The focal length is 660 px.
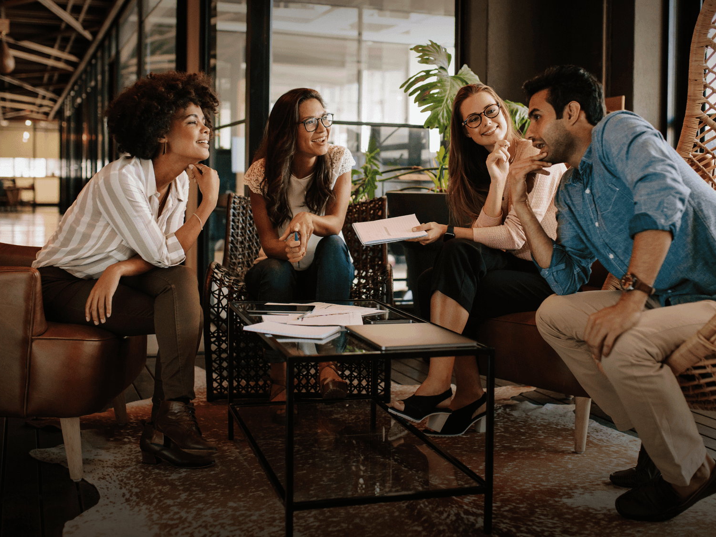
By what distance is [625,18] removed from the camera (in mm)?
3014

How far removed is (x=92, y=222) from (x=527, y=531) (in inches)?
56.9

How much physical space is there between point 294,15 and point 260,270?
2489 millimetres

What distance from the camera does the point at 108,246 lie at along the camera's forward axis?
1957 millimetres

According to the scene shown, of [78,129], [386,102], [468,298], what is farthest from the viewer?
[78,129]

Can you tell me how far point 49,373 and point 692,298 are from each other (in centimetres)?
157

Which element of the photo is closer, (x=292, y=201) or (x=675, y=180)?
(x=675, y=180)

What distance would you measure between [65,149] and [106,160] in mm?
10895

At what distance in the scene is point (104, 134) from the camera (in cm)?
951

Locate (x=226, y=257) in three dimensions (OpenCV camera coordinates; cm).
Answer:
(-52, -4, 266)

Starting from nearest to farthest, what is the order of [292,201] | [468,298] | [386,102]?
[468,298]
[292,201]
[386,102]

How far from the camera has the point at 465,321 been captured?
2.06 m

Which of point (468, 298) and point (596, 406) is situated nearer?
point (468, 298)

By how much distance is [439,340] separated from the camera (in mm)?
1424

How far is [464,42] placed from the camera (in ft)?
12.6

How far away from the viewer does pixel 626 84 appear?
3001 mm

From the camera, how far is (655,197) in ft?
4.36

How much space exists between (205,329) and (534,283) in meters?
1.14

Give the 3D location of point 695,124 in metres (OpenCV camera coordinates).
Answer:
(0.95, -0.41, 1.84)

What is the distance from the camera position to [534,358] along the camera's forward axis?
1.89m

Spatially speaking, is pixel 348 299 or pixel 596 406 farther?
pixel 596 406

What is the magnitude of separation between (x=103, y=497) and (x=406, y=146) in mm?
3088

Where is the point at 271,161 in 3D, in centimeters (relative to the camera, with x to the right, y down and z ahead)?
(-33, -41, 254)
